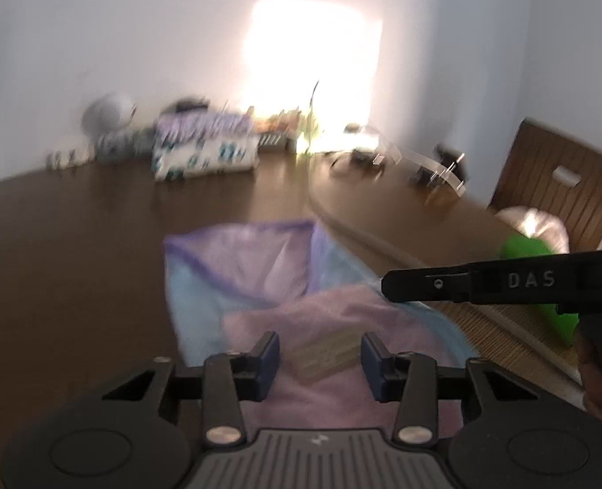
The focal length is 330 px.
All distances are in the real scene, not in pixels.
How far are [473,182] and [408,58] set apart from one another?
56.7 cm

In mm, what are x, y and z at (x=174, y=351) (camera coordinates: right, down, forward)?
(-81, 66, 187)

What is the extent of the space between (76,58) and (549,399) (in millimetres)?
763

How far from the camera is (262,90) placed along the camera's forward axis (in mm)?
659

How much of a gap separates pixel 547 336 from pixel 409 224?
20.9 centimetres

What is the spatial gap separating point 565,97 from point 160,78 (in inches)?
49.59

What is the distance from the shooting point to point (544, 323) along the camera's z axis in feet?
0.763

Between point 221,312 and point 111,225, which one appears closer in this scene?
point 221,312

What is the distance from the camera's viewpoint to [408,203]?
44.5cm

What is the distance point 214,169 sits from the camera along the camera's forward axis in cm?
46.4

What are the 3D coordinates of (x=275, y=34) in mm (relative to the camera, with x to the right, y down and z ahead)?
(-61, -456, 600)

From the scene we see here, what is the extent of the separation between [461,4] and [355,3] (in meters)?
0.393

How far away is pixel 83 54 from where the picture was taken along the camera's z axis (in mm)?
455

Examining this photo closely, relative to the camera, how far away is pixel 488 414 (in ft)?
0.189

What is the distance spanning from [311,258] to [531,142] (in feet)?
2.755

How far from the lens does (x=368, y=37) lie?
677 mm

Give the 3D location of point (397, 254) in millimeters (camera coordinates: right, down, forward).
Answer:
(95, 10, 313)

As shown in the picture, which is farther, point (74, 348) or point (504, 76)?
point (504, 76)

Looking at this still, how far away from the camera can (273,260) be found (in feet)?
0.940

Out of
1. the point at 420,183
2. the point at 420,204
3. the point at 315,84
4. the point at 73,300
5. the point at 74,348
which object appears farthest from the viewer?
the point at 315,84

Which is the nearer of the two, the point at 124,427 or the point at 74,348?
the point at 124,427

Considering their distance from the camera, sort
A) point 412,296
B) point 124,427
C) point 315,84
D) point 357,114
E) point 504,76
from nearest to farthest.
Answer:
point 124,427, point 412,296, point 315,84, point 357,114, point 504,76

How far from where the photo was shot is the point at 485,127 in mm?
980
